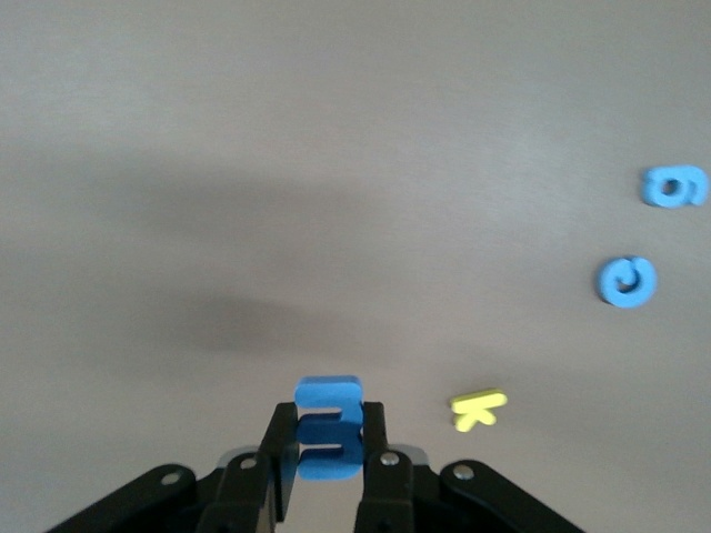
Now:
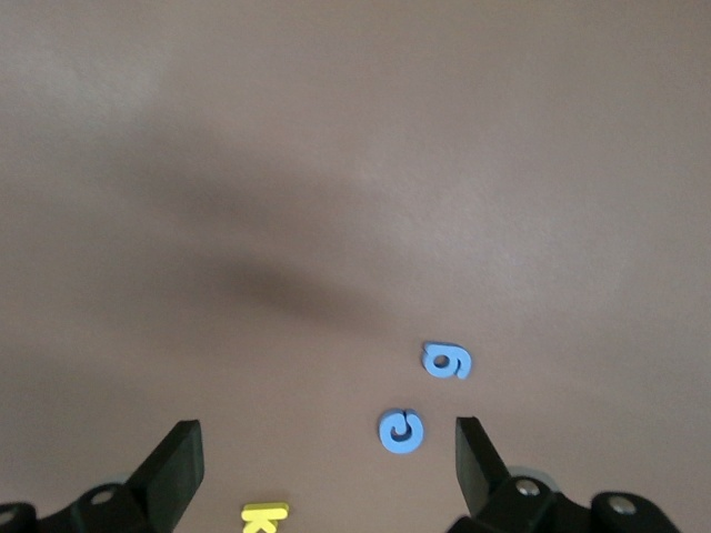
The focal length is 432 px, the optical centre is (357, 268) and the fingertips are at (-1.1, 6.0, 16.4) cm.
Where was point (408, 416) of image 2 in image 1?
[636, 261]
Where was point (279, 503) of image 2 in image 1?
[491, 390]
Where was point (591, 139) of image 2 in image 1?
out of view
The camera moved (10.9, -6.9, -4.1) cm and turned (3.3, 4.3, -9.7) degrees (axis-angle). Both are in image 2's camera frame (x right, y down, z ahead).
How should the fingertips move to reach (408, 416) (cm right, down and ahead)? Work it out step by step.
Match in image 1: (636, 261)
Lens distortion: small
Without the rotation = (636, 261) rotated by (-3.3, -4.3, 9.7) degrees = (588, 328)
Shift in x = 588 − 408 = 180 px
Pixels from centre = 588 − 357 = 231 px
Depth = (focal length × move right − pixels from centre × move ahead) ÷ shift = (432 × 10.9 − 231 × (-4.1)) ÷ 180 = (4708.8 − (-947.1)) ÷ 180 = 5655.9 ÷ 180 = 31.4 cm
Right of the camera = (x − centre x) × depth ÷ focal length = (408 − 357) × 31.4 ÷ 432 = 3.7 cm
Down from the camera = (y − centre y) × depth ÷ focal length = (416 − 268) × 31.4 ÷ 432 = 10.8 cm
From the fingertips = (right, down, depth) − fingertips = (3.7, 10.8, 31.4) − (-1.1, 6.0, 16.4) = (4.8, 4.8, 15.0) cm
Between the fingers? no
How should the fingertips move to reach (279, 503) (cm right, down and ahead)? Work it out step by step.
Match in image 1: (491, 390)
Lens distortion: small
Without the rotation = (491, 390) rotated by (-3.3, -4.3, 9.7) degrees = (434, 433)
Shift in x = 434 − 279 = 155 px
Pixels from centre = 434 − 357 = 77 px
Depth = (focal length × move right − pixels from centre × move ahead) ÷ shift = (432 × 10.9 − 77 × (-4.1)) ÷ 155 = (4708.8 − (-315.7)) ÷ 155 = 5024.5 ÷ 155 = 32.4 cm
Right of the camera ≈ -6.0 cm
Down from the camera ≈ 17.8 cm
From the fingertips = (right, down, depth) − fingertips = (-6.0, 17.8, 32.4) − (-1.1, 6.0, 16.4) = (-4.9, 11.8, 16.0) cm
Between the fingers? no
